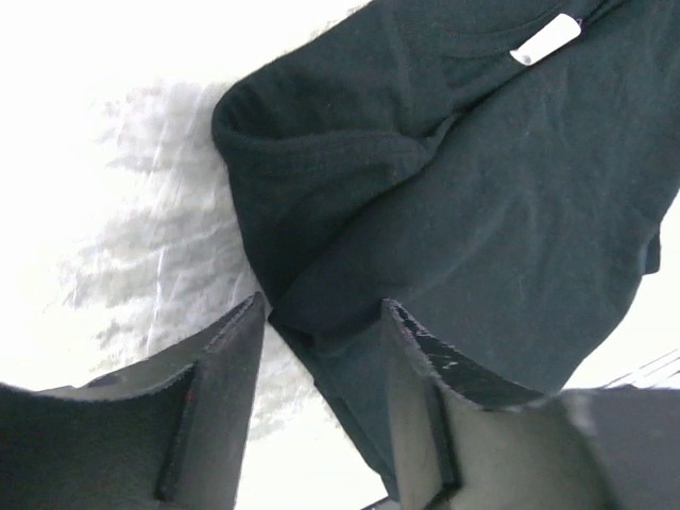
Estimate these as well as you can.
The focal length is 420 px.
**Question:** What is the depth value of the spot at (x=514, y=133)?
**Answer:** Approx. 0.189 m.

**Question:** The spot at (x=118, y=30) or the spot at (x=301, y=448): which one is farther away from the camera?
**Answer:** The spot at (x=301, y=448).

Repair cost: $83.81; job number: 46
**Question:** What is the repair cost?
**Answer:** $83.81

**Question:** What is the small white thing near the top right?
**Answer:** A clothing tag

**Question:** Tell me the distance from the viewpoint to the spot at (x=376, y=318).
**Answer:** Approx. 0.173 m.

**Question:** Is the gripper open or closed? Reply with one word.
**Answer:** Open

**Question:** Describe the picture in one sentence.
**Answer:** Two dark gripper fingers reach toward a dark, folded garment with a white tag, lying on a pale surface.

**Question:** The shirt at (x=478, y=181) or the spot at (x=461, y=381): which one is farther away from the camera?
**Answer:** The shirt at (x=478, y=181).

